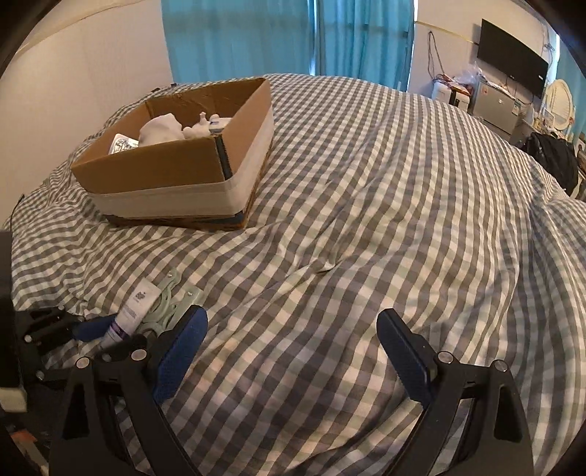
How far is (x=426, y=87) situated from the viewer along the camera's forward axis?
130.3 centimetres

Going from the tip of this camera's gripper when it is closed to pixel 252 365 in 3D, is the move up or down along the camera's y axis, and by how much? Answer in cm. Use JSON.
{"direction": "down", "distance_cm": 4.4}

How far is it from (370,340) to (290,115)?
1.217 ft

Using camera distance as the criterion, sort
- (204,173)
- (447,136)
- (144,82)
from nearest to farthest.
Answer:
1. (204,173)
2. (447,136)
3. (144,82)

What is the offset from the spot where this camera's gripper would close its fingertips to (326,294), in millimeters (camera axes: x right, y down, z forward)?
(23, -1, 30)

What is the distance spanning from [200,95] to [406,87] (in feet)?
6.619

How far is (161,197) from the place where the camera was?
18.2 cm

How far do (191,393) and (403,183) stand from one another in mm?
266

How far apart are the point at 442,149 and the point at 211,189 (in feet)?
0.977

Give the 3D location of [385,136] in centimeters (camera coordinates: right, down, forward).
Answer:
(13.2, -15.6, 27.5)

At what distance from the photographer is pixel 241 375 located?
13.0cm

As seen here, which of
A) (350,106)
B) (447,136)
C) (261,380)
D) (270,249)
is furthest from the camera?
(350,106)

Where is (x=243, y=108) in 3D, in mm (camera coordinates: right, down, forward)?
(-43, -119, 167)

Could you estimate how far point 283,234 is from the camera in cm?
19.4

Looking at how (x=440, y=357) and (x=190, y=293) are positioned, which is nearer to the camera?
(x=440, y=357)

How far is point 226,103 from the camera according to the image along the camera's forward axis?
0.265 metres

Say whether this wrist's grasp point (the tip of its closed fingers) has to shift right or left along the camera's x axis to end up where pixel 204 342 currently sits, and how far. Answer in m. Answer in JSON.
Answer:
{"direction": "left", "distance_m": 0.066}

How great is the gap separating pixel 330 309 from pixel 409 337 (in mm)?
76

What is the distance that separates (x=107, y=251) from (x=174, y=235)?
3.67 inches

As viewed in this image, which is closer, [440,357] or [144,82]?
[440,357]

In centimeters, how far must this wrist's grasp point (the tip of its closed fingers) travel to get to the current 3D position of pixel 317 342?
3.1

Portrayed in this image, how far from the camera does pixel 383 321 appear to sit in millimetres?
96

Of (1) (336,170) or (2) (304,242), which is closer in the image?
(2) (304,242)

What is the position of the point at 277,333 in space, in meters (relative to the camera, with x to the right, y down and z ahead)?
(-0.011, 0.063, 0.153)

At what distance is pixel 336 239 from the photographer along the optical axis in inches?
7.41

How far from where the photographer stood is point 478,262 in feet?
0.500

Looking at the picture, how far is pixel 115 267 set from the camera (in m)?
0.180
